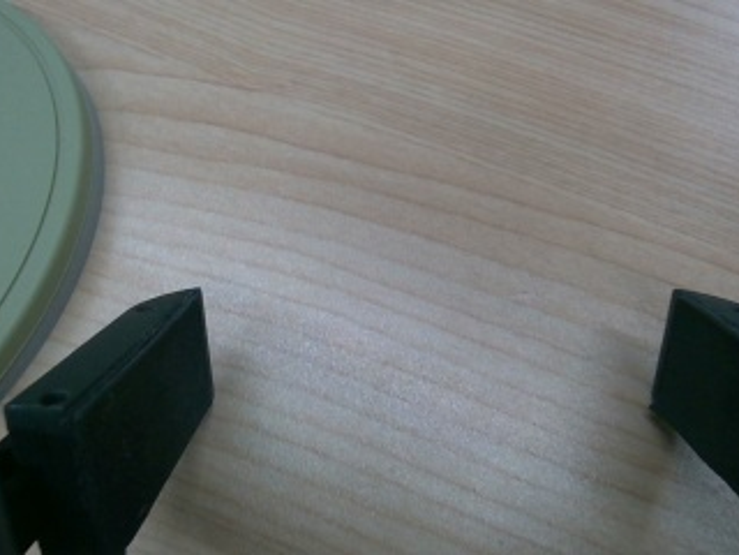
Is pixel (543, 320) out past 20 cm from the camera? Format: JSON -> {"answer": false}
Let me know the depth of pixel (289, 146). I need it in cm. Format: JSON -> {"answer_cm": 12.6}
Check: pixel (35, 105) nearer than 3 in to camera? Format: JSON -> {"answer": false}
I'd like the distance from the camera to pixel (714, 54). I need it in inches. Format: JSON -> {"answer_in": 5.4}
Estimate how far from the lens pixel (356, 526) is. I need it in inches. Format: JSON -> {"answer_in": 3.6}
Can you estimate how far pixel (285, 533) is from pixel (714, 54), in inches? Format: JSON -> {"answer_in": 6.4}
